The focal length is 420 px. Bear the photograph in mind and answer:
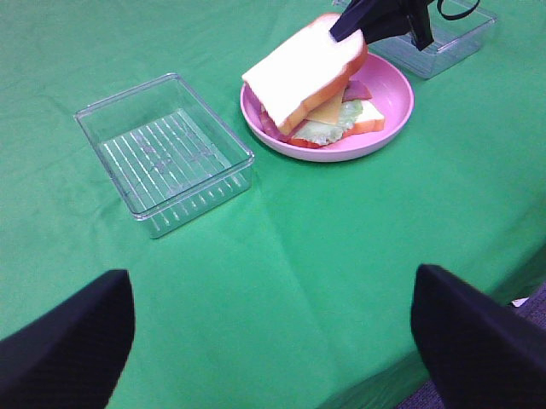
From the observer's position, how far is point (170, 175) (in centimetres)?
48.3

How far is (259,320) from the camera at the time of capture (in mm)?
369

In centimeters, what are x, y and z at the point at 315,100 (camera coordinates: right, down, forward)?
(4.8, -9.2, 45.6)

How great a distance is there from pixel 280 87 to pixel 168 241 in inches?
8.19

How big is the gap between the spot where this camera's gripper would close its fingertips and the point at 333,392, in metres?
0.25

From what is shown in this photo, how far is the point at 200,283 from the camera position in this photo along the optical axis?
0.40m

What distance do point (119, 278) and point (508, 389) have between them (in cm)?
8.9

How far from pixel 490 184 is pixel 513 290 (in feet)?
0.37

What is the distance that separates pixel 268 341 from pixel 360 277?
0.10m

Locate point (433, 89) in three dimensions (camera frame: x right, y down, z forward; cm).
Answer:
(21.6, -12.8, 56.3)

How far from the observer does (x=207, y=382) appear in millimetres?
338

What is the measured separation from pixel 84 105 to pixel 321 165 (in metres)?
0.34

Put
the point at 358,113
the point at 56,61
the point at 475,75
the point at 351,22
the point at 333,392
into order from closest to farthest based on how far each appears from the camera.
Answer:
the point at 333,392, the point at 351,22, the point at 358,113, the point at 475,75, the point at 56,61

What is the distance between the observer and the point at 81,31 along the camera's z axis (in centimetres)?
70.6

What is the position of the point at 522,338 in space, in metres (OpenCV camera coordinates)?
(0.047, 0.029, 0.080)

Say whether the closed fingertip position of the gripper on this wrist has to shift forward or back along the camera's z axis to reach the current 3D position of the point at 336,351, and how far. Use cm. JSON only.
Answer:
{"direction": "forward", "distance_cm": 22.9}

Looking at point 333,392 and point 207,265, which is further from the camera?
point 207,265

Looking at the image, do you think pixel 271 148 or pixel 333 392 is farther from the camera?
pixel 271 148

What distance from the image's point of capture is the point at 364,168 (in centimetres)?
47.9

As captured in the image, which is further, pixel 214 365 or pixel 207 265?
pixel 207 265

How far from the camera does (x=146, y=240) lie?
42.8 centimetres

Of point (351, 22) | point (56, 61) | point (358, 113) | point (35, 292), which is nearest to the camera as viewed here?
point (35, 292)

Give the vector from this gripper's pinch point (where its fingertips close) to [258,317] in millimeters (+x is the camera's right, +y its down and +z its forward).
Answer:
(-12, 84, 250)

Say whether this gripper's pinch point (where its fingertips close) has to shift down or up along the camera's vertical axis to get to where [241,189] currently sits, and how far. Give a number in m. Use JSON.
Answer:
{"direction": "up", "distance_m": 0.028}

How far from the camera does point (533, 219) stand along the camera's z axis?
42.7 centimetres

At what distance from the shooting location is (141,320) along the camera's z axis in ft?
1.23

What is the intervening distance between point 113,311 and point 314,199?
35.8 centimetres
